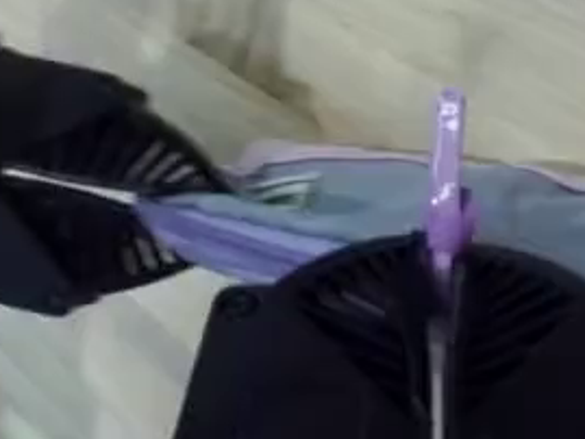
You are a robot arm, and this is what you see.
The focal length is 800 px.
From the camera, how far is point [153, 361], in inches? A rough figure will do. 17 in
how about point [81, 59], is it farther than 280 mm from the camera yes
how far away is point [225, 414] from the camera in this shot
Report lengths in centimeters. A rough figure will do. 12 cm
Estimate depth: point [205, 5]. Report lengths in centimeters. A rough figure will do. 40 cm
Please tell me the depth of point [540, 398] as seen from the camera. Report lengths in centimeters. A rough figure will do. 12 cm
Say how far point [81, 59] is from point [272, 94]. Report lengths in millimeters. 137 mm
